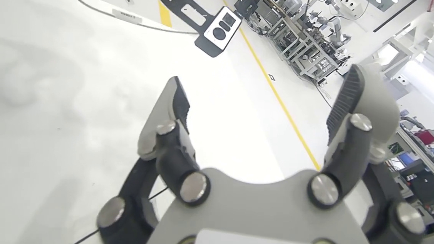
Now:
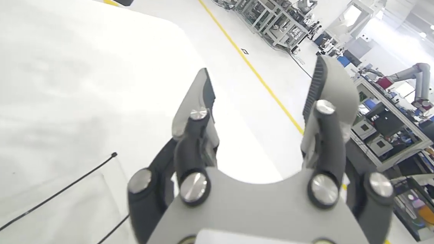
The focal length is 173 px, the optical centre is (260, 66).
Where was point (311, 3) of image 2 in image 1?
[344, 38]
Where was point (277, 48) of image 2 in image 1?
[304, 78]
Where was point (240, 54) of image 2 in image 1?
[266, 78]
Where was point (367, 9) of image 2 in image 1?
[405, 50]
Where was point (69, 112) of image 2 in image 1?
[137, 130]
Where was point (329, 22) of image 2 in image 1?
[361, 58]
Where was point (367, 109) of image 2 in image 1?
[402, 165]
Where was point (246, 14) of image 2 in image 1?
[277, 40]
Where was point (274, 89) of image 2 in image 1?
[296, 120]
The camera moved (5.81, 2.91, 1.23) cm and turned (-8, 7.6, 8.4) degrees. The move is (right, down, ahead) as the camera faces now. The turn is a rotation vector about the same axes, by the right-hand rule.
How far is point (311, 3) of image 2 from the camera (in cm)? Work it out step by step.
Same point in image 1: (344, 38)
Lens distortion: small
Without the rotation = (344, 38) rotated by (8, -7.6, -8.4) degrees = (313, 4)
Disparity in x = 313 - 311 = 2 px, too small to triangulate
Estimated depth ≈ 420.4 cm
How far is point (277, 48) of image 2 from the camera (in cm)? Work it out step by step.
Same point in image 1: (304, 78)
Lens distortion: small
Without the rotation = (304, 78) rotated by (8, -7.6, -8.4) degrees = (280, 49)
Disparity in x = 280 - 277 = 3 px, too small to triangulate
Estimated depth ≈ 434.6 cm
